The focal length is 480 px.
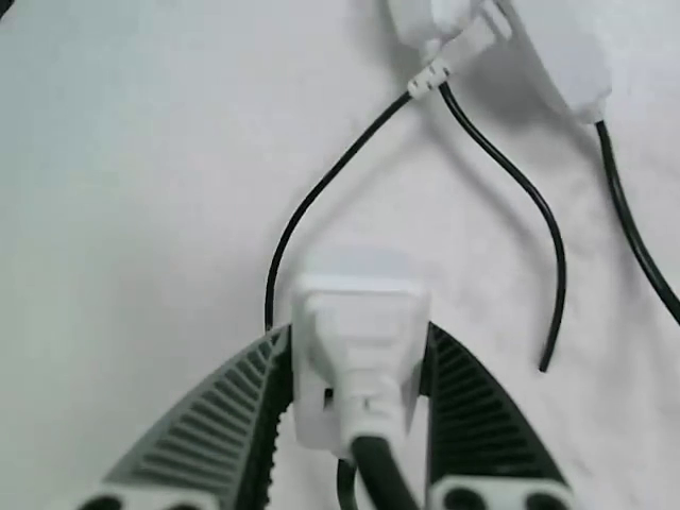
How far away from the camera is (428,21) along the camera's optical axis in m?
0.185

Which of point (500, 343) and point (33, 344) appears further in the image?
point (33, 344)

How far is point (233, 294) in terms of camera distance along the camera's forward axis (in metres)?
0.239

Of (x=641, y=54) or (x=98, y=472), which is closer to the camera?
(x=641, y=54)

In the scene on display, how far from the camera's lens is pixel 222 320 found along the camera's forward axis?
0.242 metres

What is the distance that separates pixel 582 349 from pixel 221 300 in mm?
165

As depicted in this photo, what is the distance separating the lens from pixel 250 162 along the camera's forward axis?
23.5cm

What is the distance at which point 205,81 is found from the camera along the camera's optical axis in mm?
242

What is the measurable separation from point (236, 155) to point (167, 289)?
0.259 ft

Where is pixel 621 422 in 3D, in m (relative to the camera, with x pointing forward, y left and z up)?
(0.188, -0.110, -0.065)

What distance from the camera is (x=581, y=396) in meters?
0.192

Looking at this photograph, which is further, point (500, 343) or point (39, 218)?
point (39, 218)

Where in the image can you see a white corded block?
(359, 318)

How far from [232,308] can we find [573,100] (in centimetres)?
17.3

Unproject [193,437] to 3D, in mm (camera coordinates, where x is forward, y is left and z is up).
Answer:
(87, 26, -33)

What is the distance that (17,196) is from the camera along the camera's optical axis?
0.281 meters

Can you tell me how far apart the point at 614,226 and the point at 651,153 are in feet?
0.100

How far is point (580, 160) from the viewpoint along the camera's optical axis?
7.51 inches
